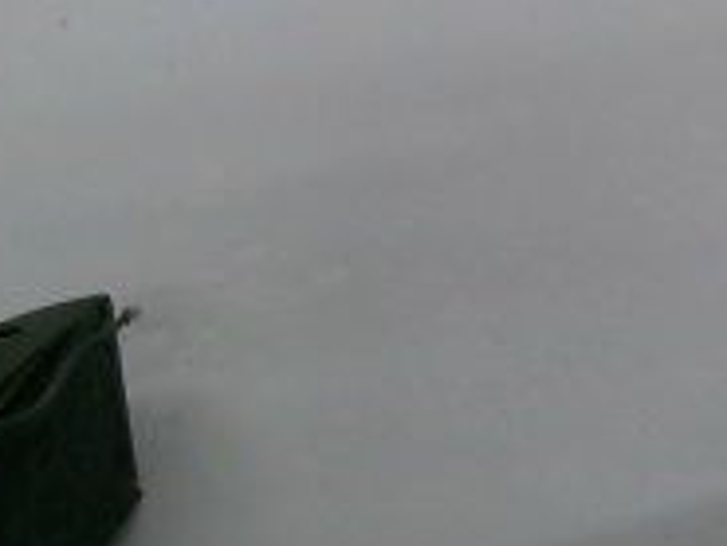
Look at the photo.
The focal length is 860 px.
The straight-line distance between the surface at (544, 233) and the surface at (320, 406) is 0.036 m.
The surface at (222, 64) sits 0.127 m from the camera.
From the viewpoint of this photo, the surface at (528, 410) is 0.098 m away.
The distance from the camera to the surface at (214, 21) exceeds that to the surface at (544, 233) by 0.023 m.
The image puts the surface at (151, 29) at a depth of 0.132 m.
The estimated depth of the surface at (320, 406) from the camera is 0.101 m.
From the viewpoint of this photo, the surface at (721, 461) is 0.092 m away.
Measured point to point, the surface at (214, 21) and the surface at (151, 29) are 0.009 m apart.
